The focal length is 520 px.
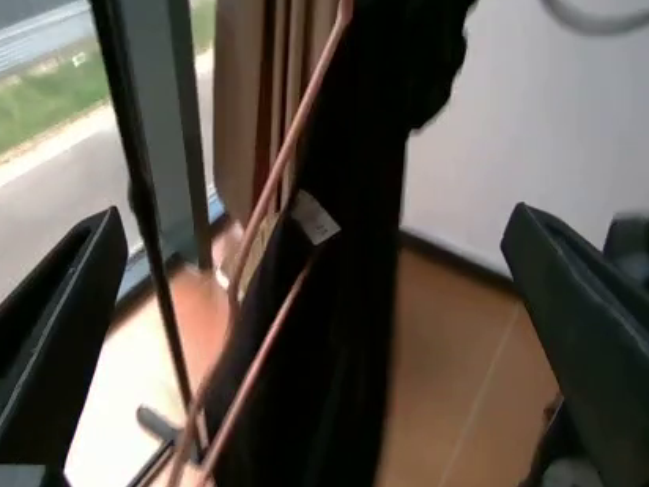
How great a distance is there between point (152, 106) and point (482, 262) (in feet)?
3.508

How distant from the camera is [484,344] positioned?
1520 millimetres

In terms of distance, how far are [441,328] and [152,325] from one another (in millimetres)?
858

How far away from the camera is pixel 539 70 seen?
1.187 metres

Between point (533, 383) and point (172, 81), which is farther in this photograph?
point (533, 383)

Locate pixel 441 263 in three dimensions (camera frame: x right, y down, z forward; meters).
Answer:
(0.372, 0.065, 1.678)

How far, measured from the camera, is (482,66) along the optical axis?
1235 millimetres

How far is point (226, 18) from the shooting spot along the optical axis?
3.406ft

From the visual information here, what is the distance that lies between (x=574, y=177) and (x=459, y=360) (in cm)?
57.0

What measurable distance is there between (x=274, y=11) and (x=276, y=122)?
0.958 ft

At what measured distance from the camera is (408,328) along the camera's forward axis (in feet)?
5.040

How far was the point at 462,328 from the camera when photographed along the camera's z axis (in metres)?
1.556

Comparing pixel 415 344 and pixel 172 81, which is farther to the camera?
pixel 415 344

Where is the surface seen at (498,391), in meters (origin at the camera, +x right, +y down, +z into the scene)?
(0.465, 0.399, 1.411)

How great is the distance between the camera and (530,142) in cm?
130.0

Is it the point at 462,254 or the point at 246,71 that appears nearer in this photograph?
the point at 246,71

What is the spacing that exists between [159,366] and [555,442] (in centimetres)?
113.4

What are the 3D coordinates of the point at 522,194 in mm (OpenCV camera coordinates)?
(520, -130, 1399)

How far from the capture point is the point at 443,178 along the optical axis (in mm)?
1476

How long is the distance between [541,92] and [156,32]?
0.862 metres

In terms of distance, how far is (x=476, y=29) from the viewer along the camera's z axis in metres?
1.195
